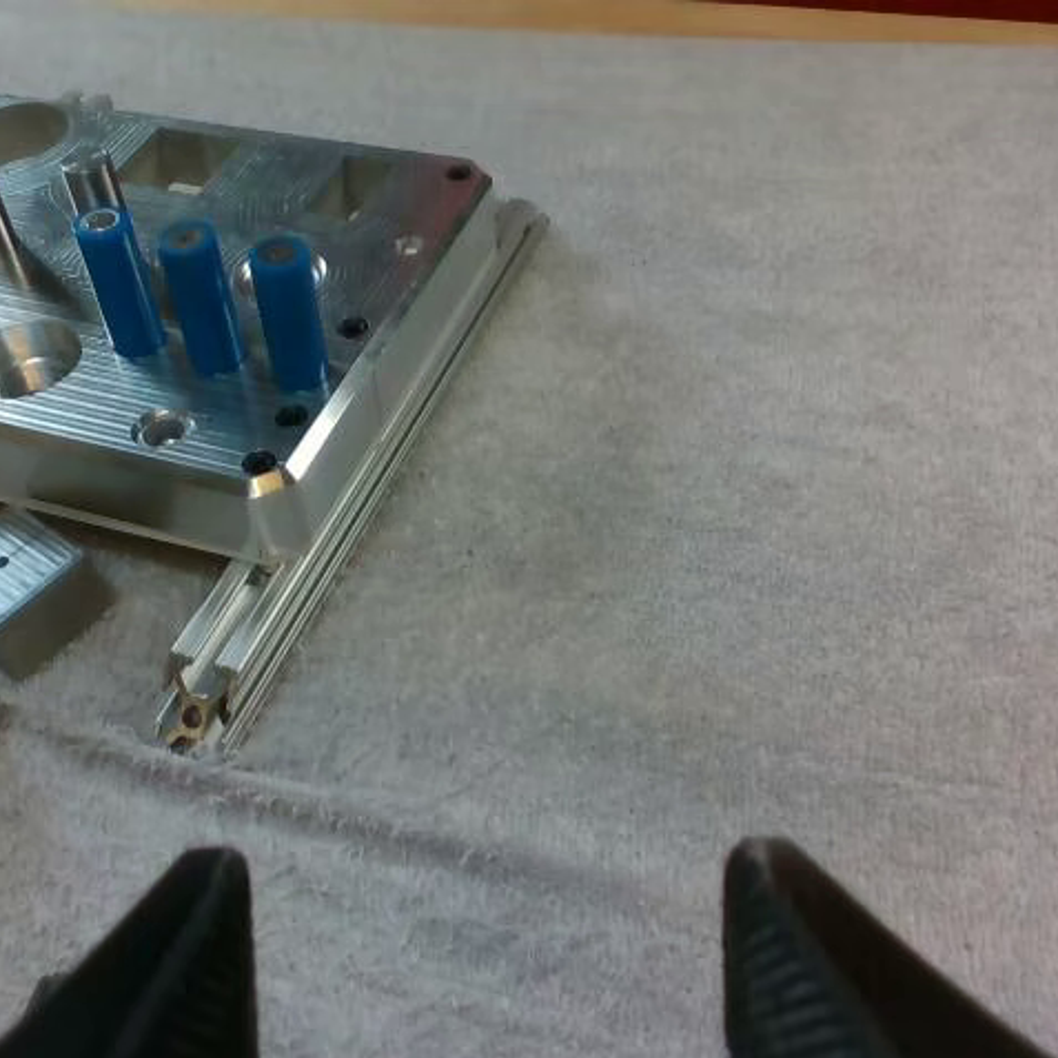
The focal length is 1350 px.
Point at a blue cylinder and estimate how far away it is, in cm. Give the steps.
Pixel: (120, 276)
Opposite edges: (97, 208), (147, 355)
Size in pixels = sqrt((147 - 97)^2 + (355 - 208)^2) = 155 px
Actual size: about 4.9 cm
Depth = focal length * actual size / size in pixels = 1350 * 4.9 / 155 = 42.7 cm
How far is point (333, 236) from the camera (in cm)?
48.3
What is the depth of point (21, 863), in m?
0.386
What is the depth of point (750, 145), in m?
0.599
